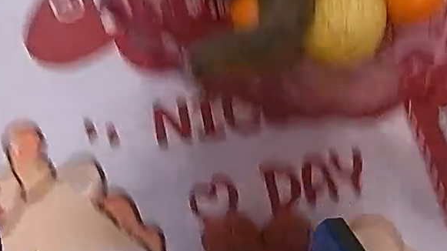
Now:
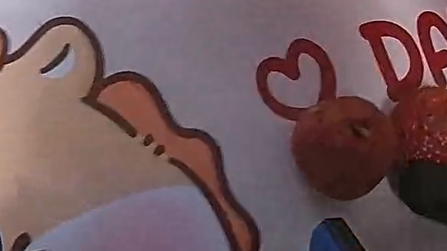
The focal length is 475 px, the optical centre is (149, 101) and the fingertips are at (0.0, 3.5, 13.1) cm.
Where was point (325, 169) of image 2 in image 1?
out of view
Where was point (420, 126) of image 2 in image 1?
[290, 232]
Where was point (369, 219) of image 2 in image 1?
out of view
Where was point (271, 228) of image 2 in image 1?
out of view
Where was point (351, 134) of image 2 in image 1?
[242, 234]
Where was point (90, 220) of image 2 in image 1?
out of view
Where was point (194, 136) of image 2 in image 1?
[152, 229]
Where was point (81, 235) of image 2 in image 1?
out of view
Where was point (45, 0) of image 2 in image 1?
[76, 145]
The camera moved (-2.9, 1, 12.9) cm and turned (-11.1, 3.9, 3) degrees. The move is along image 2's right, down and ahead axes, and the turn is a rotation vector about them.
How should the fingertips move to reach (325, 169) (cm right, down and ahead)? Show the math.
Same point in image 1: out of view, so can't triangulate
Depth by eye: about 12.8 cm
Right of the camera: about 5.0 cm
Down from the camera: about 2.0 cm
Offset = (right, down, depth) - fingertips = (5.0, 2.0, 12.8) - (0.0, 3.5, 13.1) = (5.0, -1.5, -0.3) cm
Would the fingertips close on that exact spot? no
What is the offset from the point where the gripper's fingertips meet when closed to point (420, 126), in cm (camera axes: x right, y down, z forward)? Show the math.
Same point in image 1: (290, 232)
Lens distortion: too large to triangulate
Depth by eye: about 12.7 cm
Right of the camera: about 8.2 cm
Down from the camera: about 0.8 cm
Offset = (right, down, depth) - fingertips = (8.2, 0.8, 12.7) - (0.0, 3.5, 13.1) = (8.2, -2.7, -0.4) cm
Would the fingertips close on that exact spot? no
